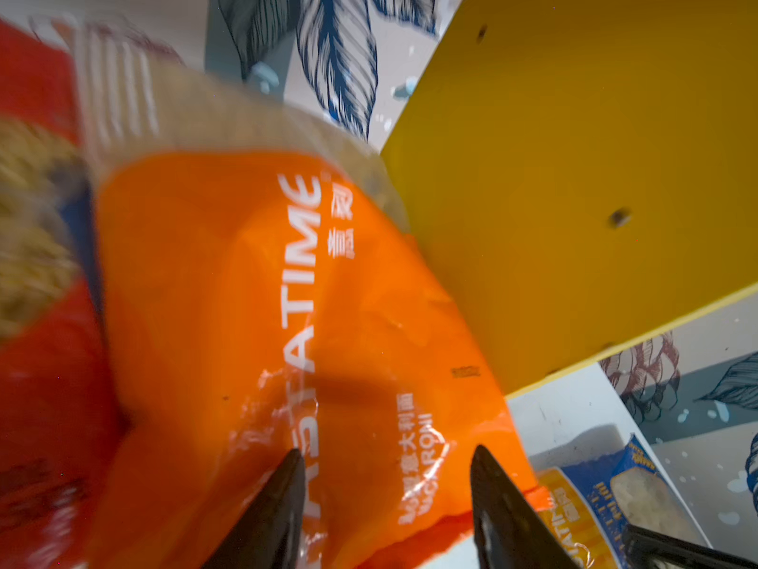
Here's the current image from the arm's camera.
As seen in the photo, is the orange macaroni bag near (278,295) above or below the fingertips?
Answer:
above
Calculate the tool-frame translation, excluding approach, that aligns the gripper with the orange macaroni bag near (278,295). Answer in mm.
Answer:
34 millimeters left / 36 millimeters up
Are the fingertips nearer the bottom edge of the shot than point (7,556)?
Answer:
no
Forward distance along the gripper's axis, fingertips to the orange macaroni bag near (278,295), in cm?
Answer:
3.0 centimeters
